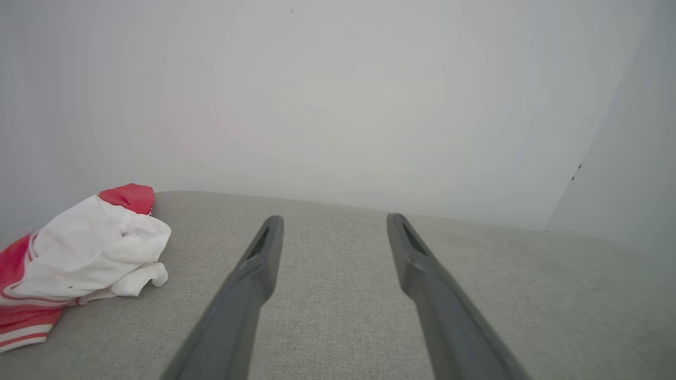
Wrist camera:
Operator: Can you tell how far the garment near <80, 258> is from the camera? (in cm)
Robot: approx. 22.9cm
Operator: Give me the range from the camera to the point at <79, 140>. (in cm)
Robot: approx. 56.8cm
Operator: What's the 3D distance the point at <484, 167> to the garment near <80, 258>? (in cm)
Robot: approx. 75.8cm
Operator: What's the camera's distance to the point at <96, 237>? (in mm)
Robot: approx. 252mm
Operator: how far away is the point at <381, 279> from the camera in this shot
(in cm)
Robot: approx. 30.9cm
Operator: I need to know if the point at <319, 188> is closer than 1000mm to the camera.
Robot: yep
